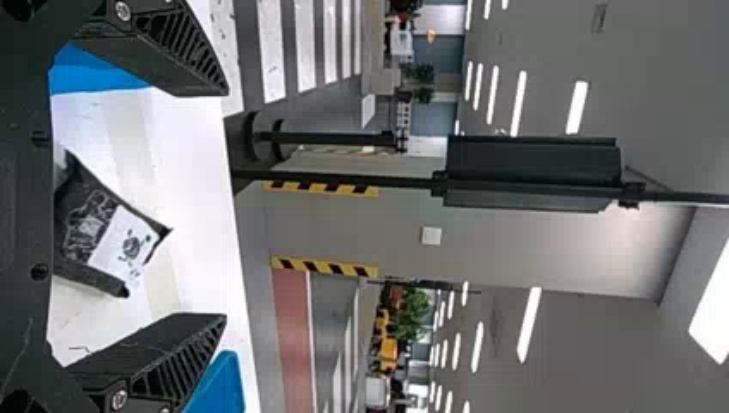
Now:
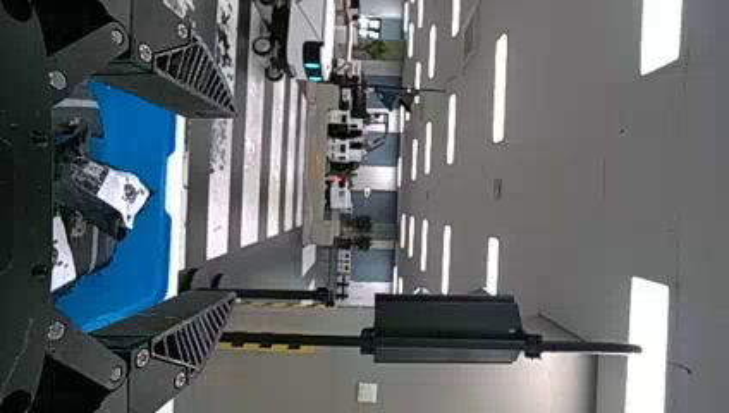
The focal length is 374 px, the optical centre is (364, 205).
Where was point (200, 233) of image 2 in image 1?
[255, 75]
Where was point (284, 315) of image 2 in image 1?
[347, 161]
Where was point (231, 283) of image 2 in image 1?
[292, 128]
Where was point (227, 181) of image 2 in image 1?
[278, 14]
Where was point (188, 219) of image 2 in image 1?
[240, 57]
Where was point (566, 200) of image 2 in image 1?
[705, 21]
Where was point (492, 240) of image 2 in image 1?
[580, 84]
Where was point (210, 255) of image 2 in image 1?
[268, 99]
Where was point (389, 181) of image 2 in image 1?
[456, 23]
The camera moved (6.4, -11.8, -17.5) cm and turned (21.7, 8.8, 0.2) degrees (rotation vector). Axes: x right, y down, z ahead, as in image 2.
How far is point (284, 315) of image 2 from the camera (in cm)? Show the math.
Same point in image 1: (347, 161)
Lens distortion: small
With the camera's turn undone = (347, 161) rotated by (-21.7, -8.8, -0.2) degrees = (287, 306)
Shift in y = 306 - 315 = -9 px, too small to triangulate
Depth by eye ≈ 292.8 cm
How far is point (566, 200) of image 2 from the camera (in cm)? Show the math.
Same point in image 1: (705, 21)
Lens distortion: small
With the camera's turn undone = (705, 21) rotated by (-21.7, -8.8, -0.2) degrees = (587, 185)
Shift in x = 587 - 566 = 21 px
Pixels from centre = 587 - 364 = 223 px
Depth = (focal length · move right - pixels from centre · move ahead) / shift = (374 · 6.4 - 223 · (-17.5)) / 21 = (2393.6 - (-3902.5)) / 21 = 6296.1 / 21 = 299.8 cm
